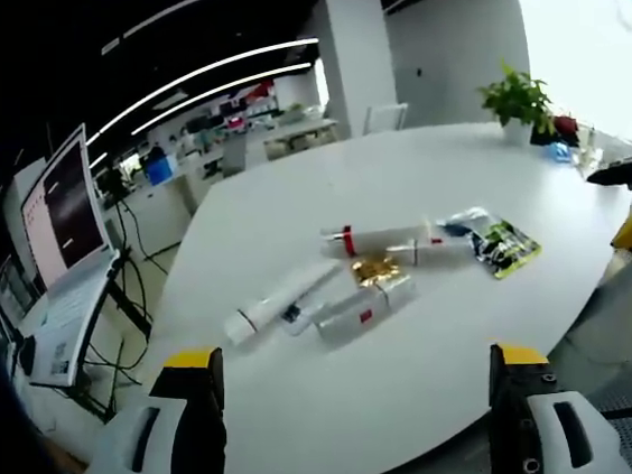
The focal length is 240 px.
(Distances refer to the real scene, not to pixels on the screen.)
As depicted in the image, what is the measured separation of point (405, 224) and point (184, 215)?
263.3 centimetres

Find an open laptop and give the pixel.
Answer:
[61,207]

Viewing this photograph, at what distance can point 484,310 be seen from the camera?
20.9cm

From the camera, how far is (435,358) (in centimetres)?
19.0

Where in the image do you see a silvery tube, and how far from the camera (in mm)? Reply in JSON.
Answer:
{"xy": [364, 306], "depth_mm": 243}

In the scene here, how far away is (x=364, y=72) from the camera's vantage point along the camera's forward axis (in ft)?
7.200

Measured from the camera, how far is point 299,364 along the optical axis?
0.228 m

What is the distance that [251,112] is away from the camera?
4812 millimetres

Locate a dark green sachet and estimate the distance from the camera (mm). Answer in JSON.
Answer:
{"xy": [502, 244], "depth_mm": 277}

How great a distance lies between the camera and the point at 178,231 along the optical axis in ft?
7.822

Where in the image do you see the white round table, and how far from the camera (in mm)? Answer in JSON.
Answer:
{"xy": [303, 420], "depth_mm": 173}

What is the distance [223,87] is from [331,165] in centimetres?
526.3

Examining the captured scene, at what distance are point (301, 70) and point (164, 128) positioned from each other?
3536 mm

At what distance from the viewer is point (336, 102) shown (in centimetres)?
256.6

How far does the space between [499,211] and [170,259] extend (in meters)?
2.684

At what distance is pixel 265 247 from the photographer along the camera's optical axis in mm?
447

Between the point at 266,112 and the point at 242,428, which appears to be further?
the point at 266,112

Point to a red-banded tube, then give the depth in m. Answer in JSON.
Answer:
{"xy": [372, 240], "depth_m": 0.336}

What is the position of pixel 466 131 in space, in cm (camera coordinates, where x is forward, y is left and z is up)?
(97.2, -76.8, 57.2)

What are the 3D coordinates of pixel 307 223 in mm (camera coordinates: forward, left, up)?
(482, 17, 27)

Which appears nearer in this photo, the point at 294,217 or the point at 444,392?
the point at 444,392

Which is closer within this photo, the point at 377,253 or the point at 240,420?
the point at 240,420

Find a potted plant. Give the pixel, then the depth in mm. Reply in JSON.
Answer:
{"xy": [514, 98], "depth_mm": 578}
